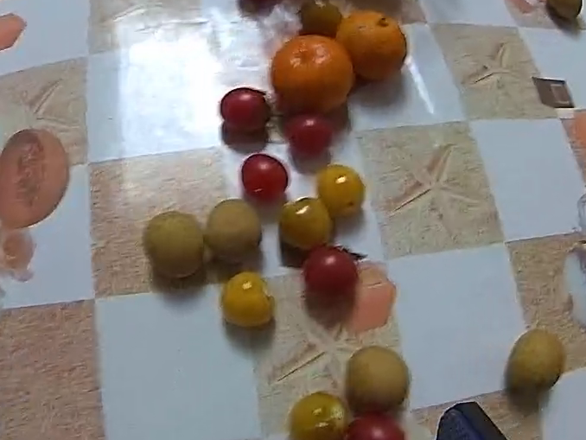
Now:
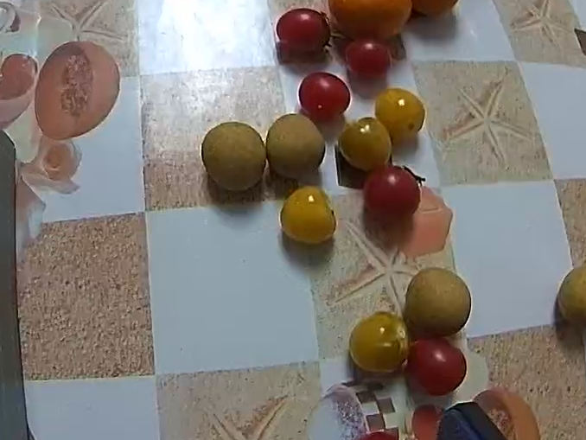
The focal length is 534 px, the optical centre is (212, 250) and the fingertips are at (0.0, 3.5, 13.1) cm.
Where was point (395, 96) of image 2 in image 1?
[335, 173]
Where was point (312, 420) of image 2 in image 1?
out of view
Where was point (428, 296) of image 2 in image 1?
[364, 376]
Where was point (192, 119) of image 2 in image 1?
[137, 206]
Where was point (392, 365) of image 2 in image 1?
out of view
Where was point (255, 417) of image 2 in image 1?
out of view
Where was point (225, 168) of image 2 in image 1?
[165, 258]
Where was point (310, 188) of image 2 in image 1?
[248, 274]
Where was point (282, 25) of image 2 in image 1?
[224, 106]
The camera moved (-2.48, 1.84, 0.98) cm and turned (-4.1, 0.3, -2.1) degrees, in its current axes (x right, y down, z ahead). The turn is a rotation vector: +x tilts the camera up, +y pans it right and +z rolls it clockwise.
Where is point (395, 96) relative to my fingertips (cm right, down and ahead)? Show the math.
In image 1: (335, 173)
Lens distortion: too large to triangulate
Depth by eye ≈ 20.8 cm
Right of the camera ≈ 7.6 cm
Down from the camera ≈ -6.5 cm
From the fingertips = (right, down, depth) - fingertips = (7.6, -6.5, 20.8) - (0.0, 3.5, 13.1) = (7.6, -10.0, 7.7) cm
If I closed now, would that point be between the fingertips? no
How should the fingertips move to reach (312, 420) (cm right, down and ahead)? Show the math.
In image 1: out of view, so can't triangulate
Depth by eye ≈ 19.5 cm
Right of the camera ≈ 3.8 cm
Down from the camera ≈ 6.5 cm
From the fingertips = (right, down, depth) - fingertips = (3.8, 6.5, 19.5) - (0.0, 3.5, 13.1) = (3.8, 3.0, 6.4) cm
If I closed now, would that point be between the fingertips? no
